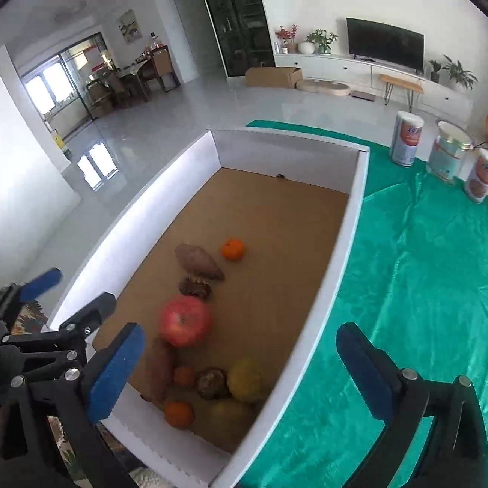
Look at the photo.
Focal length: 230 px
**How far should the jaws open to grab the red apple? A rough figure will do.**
6 cm

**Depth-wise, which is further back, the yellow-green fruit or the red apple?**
The red apple

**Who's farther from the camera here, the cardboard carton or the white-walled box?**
The cardboard carton

